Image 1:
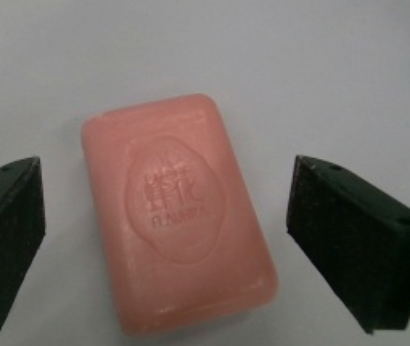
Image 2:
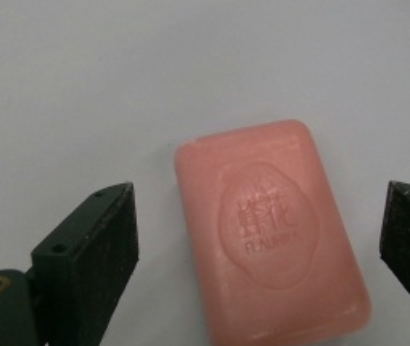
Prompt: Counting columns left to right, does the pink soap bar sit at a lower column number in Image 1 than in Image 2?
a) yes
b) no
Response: a)

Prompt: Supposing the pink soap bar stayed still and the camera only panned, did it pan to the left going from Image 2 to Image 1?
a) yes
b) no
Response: b)

